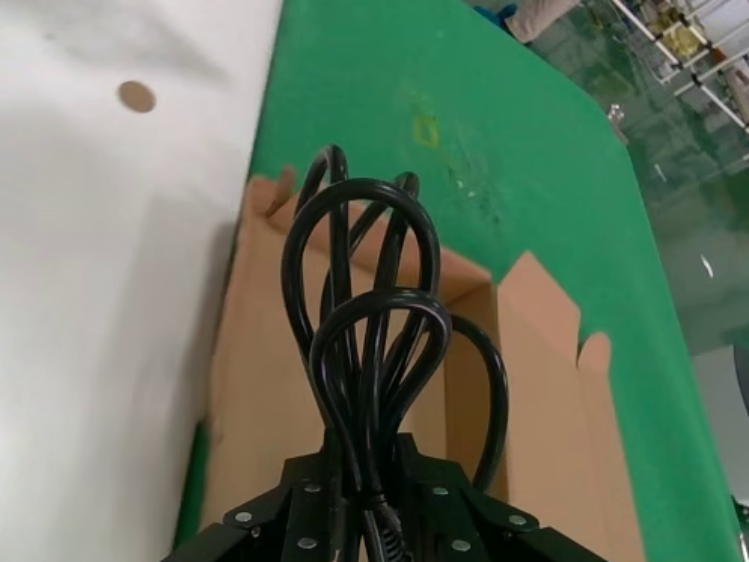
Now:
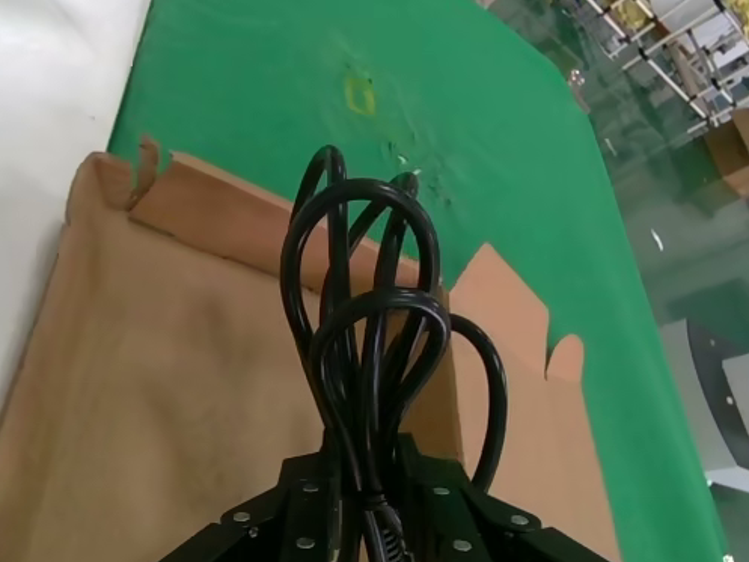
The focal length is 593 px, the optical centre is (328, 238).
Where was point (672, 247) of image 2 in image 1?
[724, 275]
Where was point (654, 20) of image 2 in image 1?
[708, 46]
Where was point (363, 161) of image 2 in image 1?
[428, 184]
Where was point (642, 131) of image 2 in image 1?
[695, 157]
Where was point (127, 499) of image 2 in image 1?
[273, 412]
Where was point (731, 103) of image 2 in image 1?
out of view
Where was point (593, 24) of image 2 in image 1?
[644, 50]
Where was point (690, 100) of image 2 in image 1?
[746, 126]
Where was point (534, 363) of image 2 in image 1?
[566, 355]
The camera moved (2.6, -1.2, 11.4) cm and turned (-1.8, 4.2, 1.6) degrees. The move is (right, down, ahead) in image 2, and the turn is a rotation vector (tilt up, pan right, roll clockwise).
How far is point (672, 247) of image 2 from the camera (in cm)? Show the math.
In image 1: (724, 275)
Lens distortion: small
Without the rotation = (724, 275) rotated by (1.8, -4.2, -1.6) degrees = (664, 245)
Disparity in x = 664 - 672 = -8 px, too small to triangulate
Depth by eye ≈ 325.5 cm
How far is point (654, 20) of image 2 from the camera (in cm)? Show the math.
In image 1: (708, 46)
Lens distortion: small
Without the rotation = (708, 46) rotated by (1.8, -4.2, -1.6) degrees = (647, 24)
Disparity in x = 647 - 654 = -7 px, too small to triangulate
Depth by eye ≈ 396.8 cm
